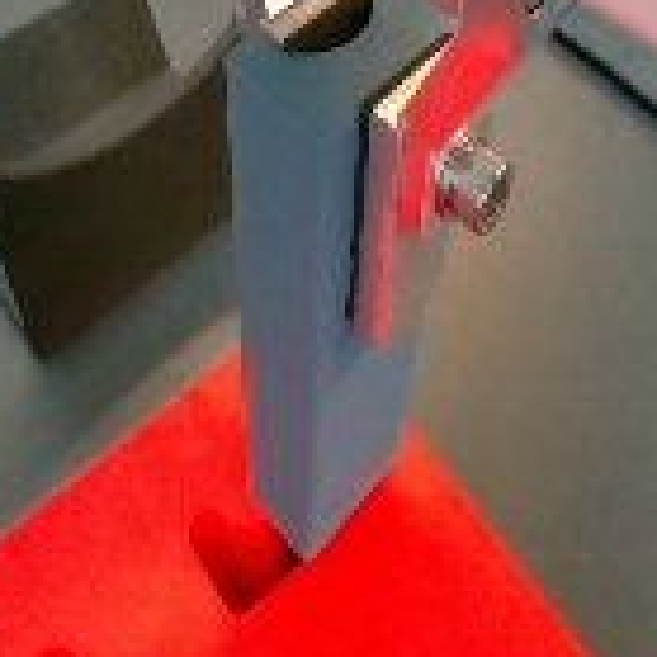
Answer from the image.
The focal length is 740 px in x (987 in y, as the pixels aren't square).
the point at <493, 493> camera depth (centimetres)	27
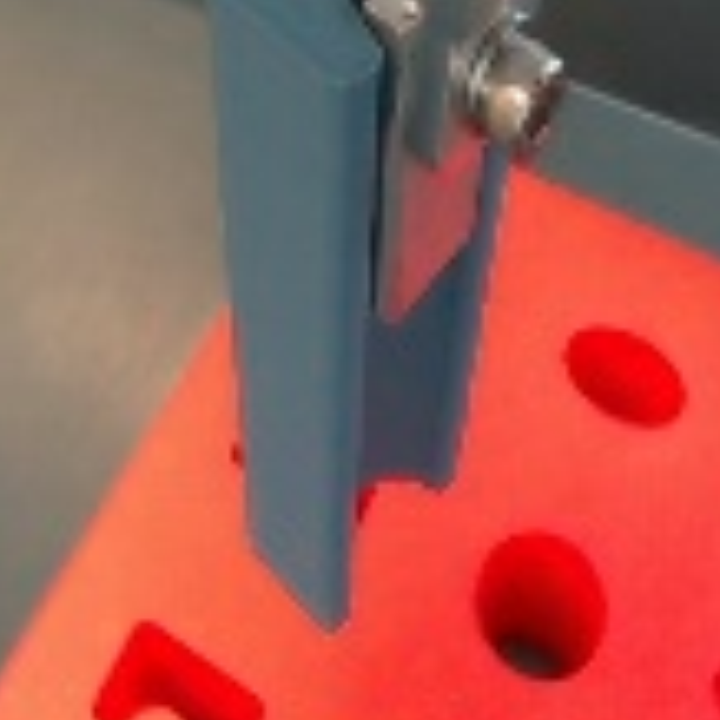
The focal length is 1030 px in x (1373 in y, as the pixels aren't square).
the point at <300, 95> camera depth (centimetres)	12
